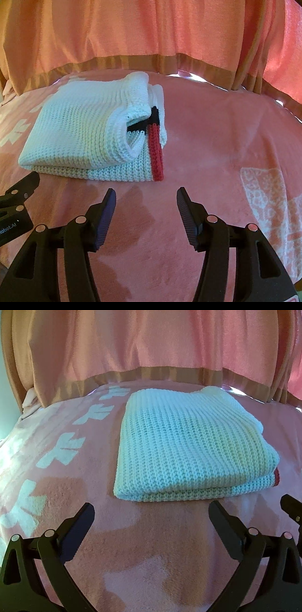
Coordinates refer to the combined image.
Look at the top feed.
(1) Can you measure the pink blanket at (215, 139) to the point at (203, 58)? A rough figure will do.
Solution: 297 millimeters
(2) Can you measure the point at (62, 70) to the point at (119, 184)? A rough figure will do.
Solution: 500 millimeters
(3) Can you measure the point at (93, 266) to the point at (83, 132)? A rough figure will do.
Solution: 169 millimeters
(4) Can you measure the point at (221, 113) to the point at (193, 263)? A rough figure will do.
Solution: 282 millimeters
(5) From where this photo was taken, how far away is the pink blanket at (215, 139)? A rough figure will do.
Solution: 224 millimeters
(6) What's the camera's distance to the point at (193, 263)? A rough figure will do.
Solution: 120 millimeters
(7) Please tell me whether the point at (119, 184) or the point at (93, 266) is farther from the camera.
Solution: the point at (119, 184)
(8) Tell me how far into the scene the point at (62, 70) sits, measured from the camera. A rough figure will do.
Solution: 397 millimeters
